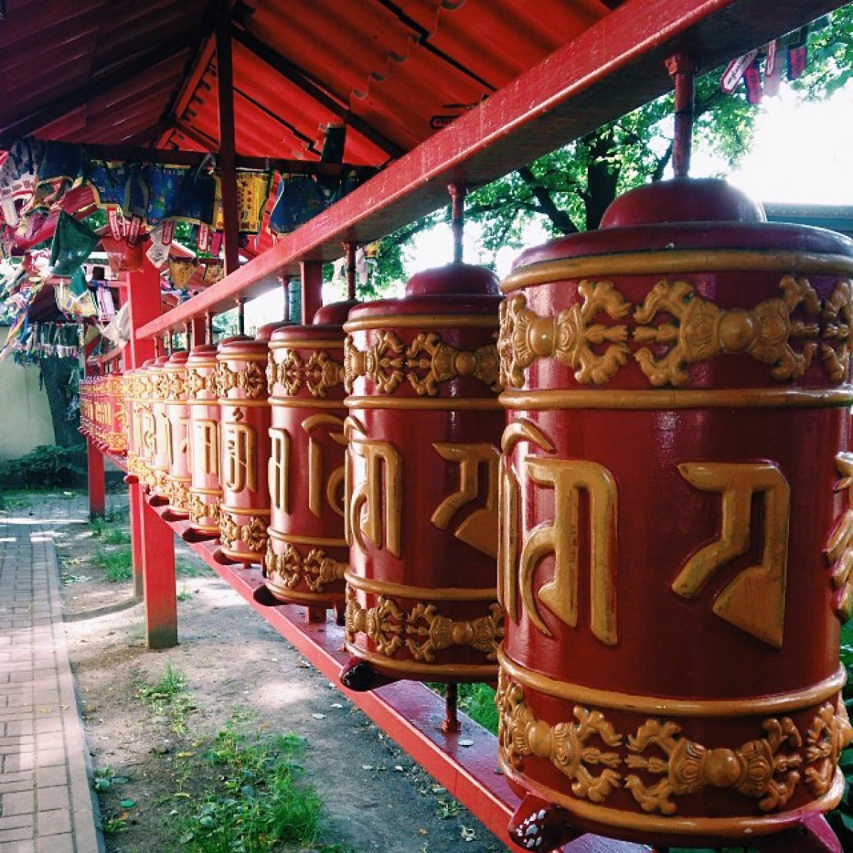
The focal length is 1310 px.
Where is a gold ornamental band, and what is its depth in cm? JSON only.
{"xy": [677, 704], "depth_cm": 128.4}
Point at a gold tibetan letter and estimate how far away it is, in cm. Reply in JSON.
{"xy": [733, 541], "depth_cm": 126.3}
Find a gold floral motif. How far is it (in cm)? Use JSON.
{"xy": [724, 330], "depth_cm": 125.2}
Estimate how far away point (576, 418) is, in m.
1.326
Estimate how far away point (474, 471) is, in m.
1.644
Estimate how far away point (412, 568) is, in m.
1.684
